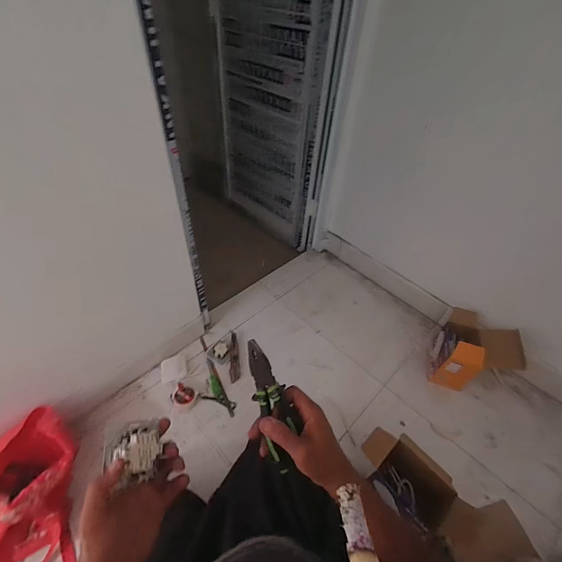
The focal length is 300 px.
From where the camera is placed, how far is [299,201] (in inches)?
50.89

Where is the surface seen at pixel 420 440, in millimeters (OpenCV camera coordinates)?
(404, 461, 854)

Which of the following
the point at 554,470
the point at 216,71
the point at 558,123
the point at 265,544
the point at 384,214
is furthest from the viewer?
the point at 216,71

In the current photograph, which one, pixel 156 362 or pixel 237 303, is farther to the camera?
pixel 237 303

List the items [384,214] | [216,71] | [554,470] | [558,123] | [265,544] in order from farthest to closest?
[216,71] > [384,214] > [554,470] > [558,123] > [265,544]

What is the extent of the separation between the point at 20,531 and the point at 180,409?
1.246 ft

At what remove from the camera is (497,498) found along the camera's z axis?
29.95 inches

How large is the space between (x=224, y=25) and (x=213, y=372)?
1.27 metres

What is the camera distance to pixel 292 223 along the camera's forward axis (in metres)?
1.38

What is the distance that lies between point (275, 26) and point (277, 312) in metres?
0.98

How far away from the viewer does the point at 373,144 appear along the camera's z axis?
1.00 meters

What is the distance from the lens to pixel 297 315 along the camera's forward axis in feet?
3.56

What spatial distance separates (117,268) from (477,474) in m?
1.21

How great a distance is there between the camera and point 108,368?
947 millimetres

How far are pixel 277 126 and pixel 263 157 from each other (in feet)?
0.57

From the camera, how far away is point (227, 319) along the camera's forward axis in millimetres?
1087

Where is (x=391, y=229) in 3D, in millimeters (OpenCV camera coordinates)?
(431, -199, 1153)

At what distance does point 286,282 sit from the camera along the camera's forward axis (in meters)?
1.21

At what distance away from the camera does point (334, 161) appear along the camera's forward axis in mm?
1127

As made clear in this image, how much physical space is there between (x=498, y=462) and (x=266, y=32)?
153.1cm

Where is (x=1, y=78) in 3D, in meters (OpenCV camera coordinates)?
(-0.627, -0.454, 0.664)

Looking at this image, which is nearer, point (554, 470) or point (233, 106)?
point (554, 470)

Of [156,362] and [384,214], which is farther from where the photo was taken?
[384,214]
